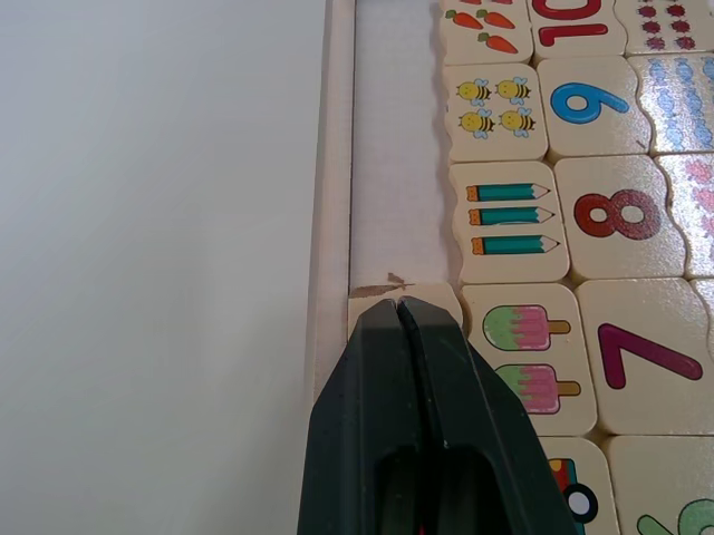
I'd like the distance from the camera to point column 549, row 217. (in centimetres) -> Approximately 11.1 cm.
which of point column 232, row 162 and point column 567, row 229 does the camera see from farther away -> Point column 232, row 162.
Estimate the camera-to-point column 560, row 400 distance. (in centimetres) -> Approximately 9.5 cm.
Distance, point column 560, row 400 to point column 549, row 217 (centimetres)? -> Approximately 4.5 cm.
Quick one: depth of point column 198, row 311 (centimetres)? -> Approximately 11.6 cm.
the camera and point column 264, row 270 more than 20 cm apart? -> Nope.
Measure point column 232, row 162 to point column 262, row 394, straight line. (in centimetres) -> Approximately 7.0 cm.
